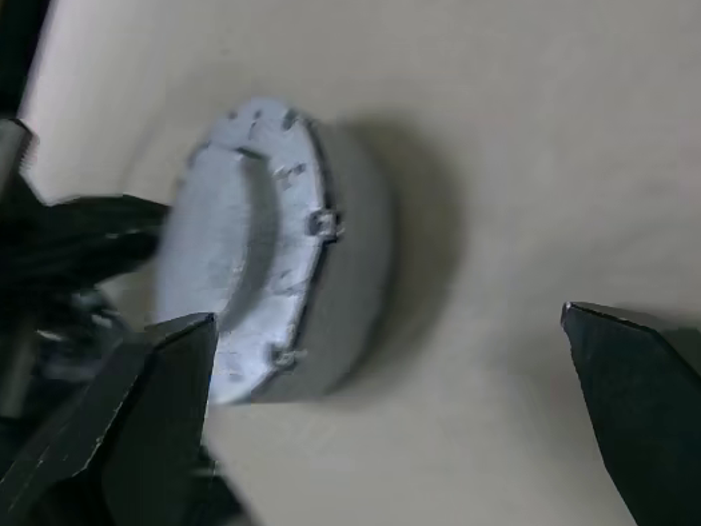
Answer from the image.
depth reading for the spot at (353, 251): 134 mm
the spot at (386, 79) vs the spot at (261, 338) nearer: the spot at (261, 338)
distance camera to the spot at (478, 290): 134 mm
the spot at (266, 120) depth from viewpoint: 145 mm
the spot at (325, 437) depth: 164 mm
d(the spot at (478, 290), the spot at (32, 498)): 106 mm
the spot at (32, 498) observed depth: 53 mm
